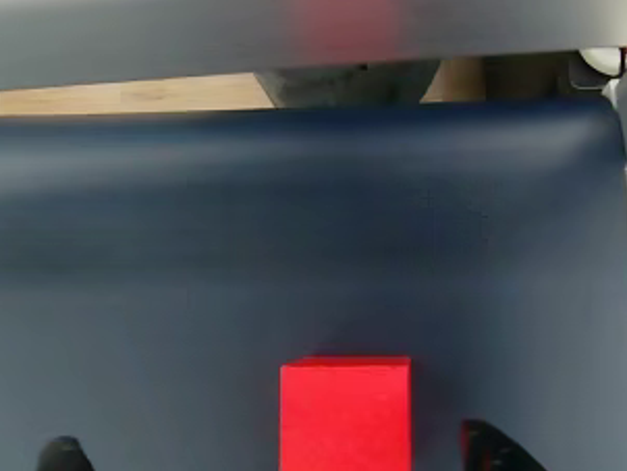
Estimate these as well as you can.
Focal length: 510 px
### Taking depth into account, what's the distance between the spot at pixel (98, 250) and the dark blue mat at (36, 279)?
Approximately 0.026m.

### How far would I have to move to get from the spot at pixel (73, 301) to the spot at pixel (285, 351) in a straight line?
Estimated: 0.082m.

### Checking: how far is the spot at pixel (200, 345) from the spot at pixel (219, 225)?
Roughly 0.044m in a straight line.

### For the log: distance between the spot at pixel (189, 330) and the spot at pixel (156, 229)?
About 0.040m apart.

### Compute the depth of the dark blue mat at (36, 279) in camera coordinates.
It's 0.204m away.

